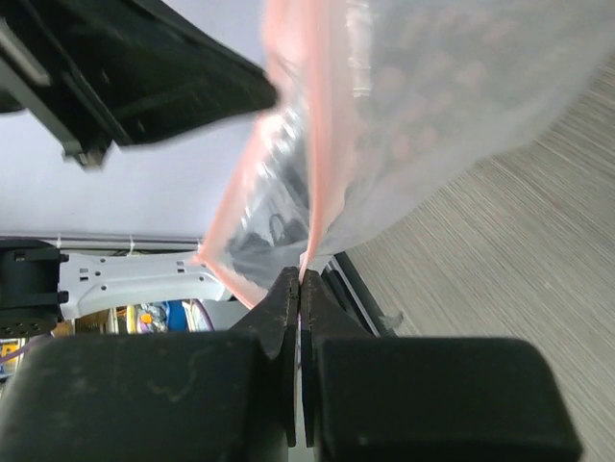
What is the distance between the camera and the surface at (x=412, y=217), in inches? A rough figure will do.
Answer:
about 18 in
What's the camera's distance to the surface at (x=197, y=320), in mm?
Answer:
about 961 mm
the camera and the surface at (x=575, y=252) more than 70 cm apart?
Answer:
no
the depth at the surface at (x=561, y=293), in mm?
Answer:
about 314 mm
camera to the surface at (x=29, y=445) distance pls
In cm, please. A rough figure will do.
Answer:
about 3 cm
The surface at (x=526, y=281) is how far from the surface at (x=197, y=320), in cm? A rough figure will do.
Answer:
about 81 cm
